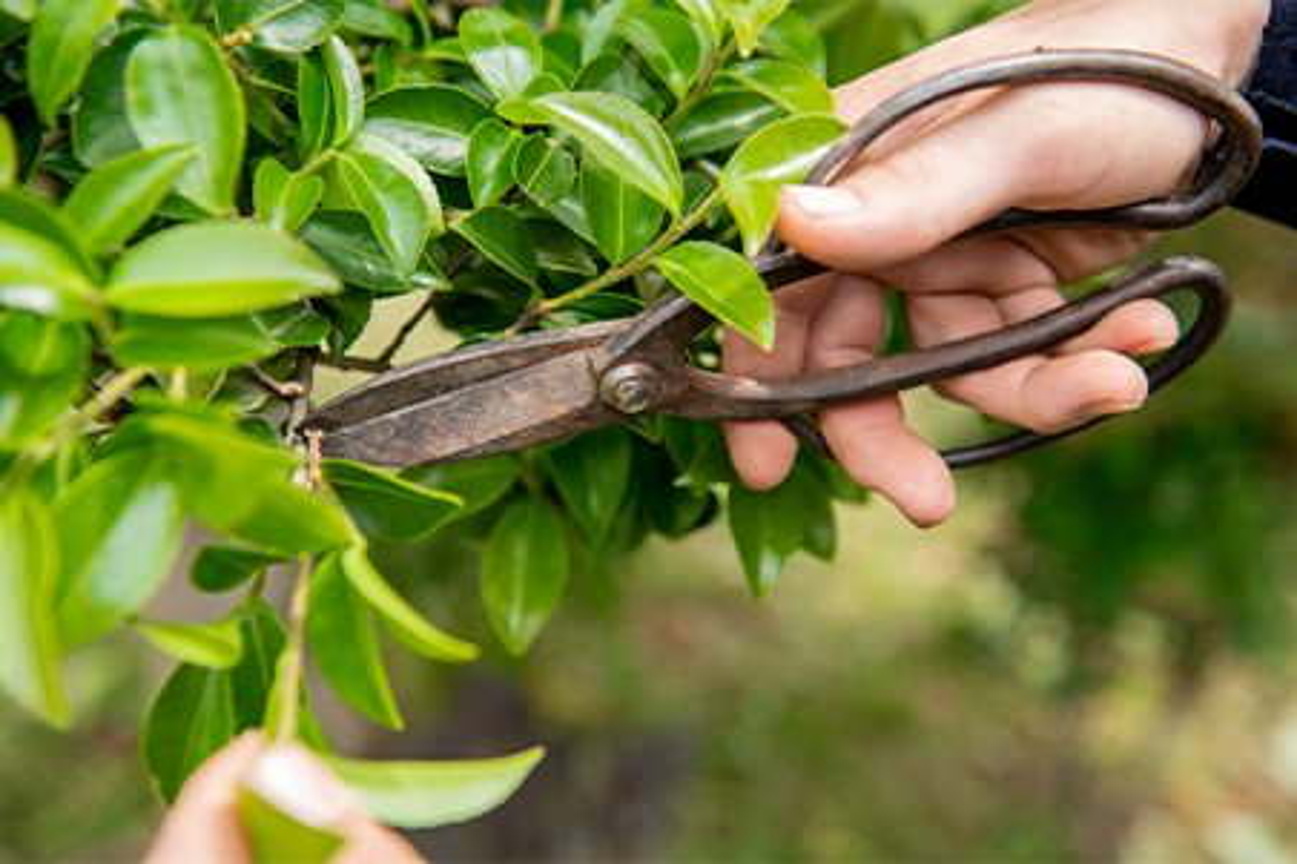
The z-distance from the camera to the pruning shears is 20.9 cm.
Measured from the camera, the rusty metal blade located at (480,417) is 21.1 cm away.
In this image, the depth of the point at (351,429) is roughly 20.8 cm.
The point at (150,343) lies at roughly 14.4 cm from the camera.
The point at (472,417) is at a depth of 21.2 cm.
From the rusty metal blade located at (480,417) to the point at (526,76) it is 6.6 cm.
The point at (472,417) and the pruning shears located at (667,328) are 4.3 cm apart.
In camera coordinates, the point at (526,76) has a depth of 19.4 cm.
